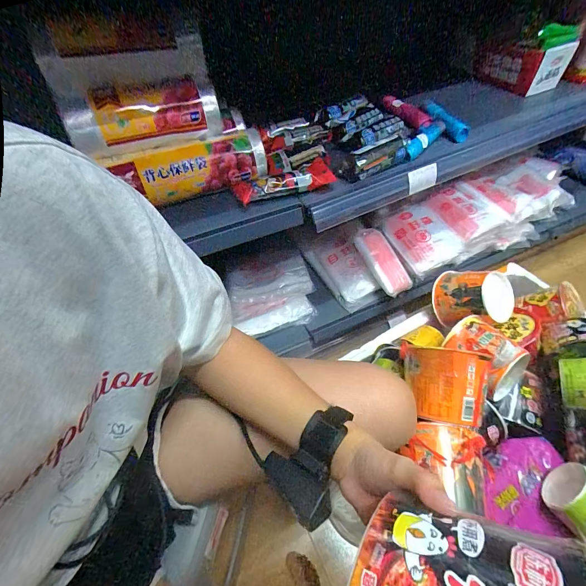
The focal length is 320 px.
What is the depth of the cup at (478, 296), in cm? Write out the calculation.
Endpoints: (431, 299), (514, 299)
True size ~ 17.7 cm
Size in pixels = 514 - 431 = 83 px
Depth = focal length * true size / size in pixels = 320 * 17.7 / 83 = 68.2 cm
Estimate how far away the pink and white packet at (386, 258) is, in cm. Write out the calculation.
Endpoints: (362, 229), (401, 292)
True size ~ 20.4 cm
Size in pixels = sqrt((401 - 362)**2 + (292 - 229)**2) = 74 px
Depth = focal length * true size / size in pixels = 320 * 20.4 / 74 = 88.2 cm
